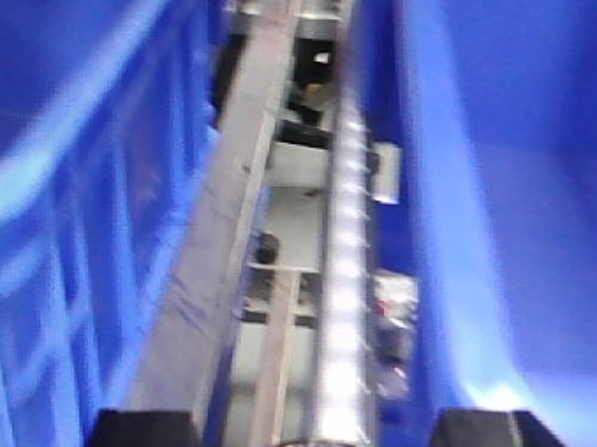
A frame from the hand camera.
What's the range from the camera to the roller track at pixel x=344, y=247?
58.5 centimetres
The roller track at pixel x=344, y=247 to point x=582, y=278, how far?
15.1 centimetres
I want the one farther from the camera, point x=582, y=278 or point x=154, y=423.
point x=582, y=278
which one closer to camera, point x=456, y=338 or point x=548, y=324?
point x=456, y=338
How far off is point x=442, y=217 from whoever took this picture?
23.5 centimetres
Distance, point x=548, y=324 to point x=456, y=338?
32.2 centimetres
